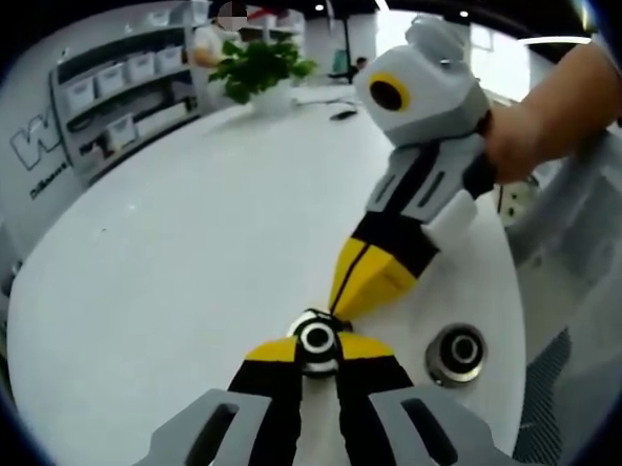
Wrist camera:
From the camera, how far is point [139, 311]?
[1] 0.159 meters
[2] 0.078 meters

[1]

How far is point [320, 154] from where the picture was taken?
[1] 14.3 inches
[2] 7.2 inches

[1]

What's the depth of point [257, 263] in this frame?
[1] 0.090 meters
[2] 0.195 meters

[2]

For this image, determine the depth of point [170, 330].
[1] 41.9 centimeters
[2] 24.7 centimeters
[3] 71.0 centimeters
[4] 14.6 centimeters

[4]

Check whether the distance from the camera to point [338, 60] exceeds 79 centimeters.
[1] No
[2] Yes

[2]

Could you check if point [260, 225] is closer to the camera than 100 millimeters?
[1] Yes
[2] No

[2]

